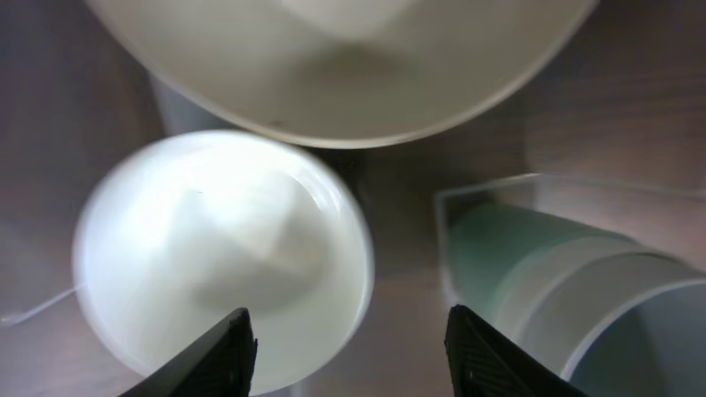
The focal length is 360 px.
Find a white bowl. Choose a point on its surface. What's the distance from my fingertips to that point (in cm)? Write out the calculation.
Where the fingertips would meet: pixel (350, 326), depth ≈ 9.5 cm
White bowl: pixel (222, 225), depth ≈ 19.2 cm
Forward = object depth - fingertip depth = 19.2 - 9.5 = 9.7 cm
Right of the fingertips ≈ -7.0 cm
Down from the fingertips ≈ -2.0 cm
Distance = sqrt(forward^2 + right^2 + down^2) = sqrt(9.7^2 + (-7.0)^2 + (-2.0)^2) = 12.1 cm
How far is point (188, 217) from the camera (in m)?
0.181
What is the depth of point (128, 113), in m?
0.199
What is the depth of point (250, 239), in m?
0.198
